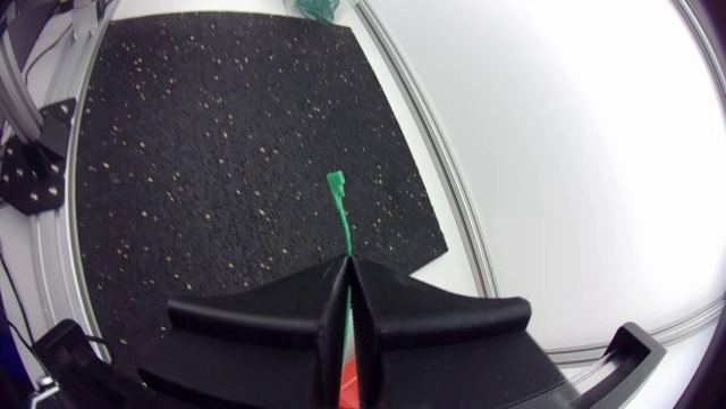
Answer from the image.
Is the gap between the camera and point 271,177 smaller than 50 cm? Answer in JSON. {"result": true}
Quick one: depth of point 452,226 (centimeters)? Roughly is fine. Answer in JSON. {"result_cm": 54}
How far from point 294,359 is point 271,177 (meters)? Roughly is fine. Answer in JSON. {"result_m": 0.33}
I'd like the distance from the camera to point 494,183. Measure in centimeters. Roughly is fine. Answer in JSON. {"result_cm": 51}
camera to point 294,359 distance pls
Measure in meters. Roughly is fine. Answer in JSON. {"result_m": 0.03}
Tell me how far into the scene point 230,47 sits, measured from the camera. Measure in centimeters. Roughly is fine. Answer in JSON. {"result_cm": 37}
